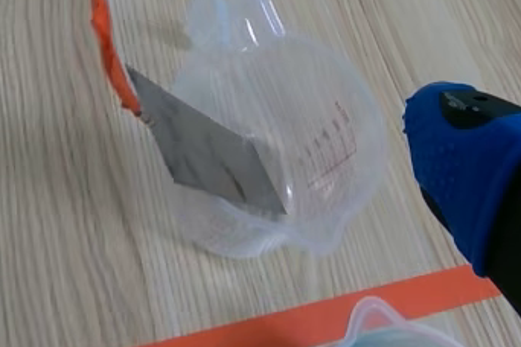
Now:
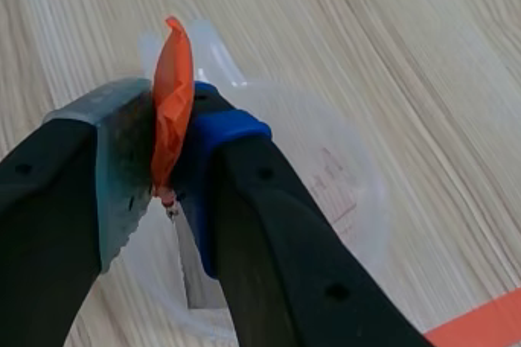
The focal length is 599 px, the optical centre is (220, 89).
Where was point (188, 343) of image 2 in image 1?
[188, 253]
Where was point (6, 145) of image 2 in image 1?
[52, 60]
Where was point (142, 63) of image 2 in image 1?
[181, 19]
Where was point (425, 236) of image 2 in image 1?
[396, 207]
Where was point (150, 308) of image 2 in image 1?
[158, 219]
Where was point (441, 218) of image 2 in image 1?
[411, 195]
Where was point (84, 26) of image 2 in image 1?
out of view
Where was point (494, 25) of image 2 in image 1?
[480, 48]
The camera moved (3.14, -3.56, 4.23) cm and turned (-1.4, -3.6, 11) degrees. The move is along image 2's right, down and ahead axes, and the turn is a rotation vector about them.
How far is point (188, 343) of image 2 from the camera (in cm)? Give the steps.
Same point in image 1: (188, 253)
Lens distortion: small
Corrected for the turn = (188, 253) rotated by (1.4, 3.6, -11) degrees = (256, 237)
Disparity in y = 237 - 343 = -106 px
Pixels from centre = 237 - 89 = 148 px
Depth = (focal length · move down - pixels from centre · move ahead) / disparity = (599 · (-3.56) - 148 · 4.23) / (-106) = (-2132.44 - 626.04) / (-106) = -2758.48 / (-106) = 26.0 cm
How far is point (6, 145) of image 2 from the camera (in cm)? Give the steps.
Same point in image 1: (52, 60)
Lens distortion: small
Corrected for the turn = (52, 60) rotated by (1.4, 3.6, -11) degrees = (88, 75)
Disparity in x = 88 - 6 = 82 px
Pixels from centre = 88 - 220 = -132 px
Depth = (focal length · move right - pixels from centre · move ahead) / disparity = (599 · 3.14 - (-132) · 4.23) / 82 = (1880.86 - (-558.36)) / 82 = 2439.22 / 82 = 29.7 cm
